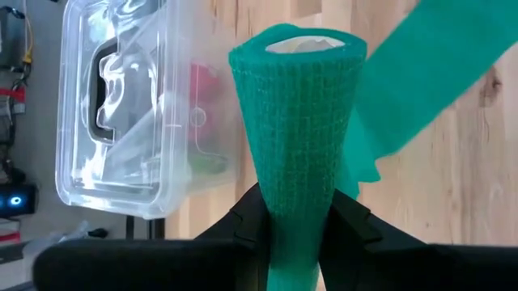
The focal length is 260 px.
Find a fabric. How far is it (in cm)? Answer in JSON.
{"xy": [443, 48], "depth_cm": 28.2}
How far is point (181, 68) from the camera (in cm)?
25.4
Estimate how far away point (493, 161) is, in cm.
25.9
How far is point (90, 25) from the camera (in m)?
0.312
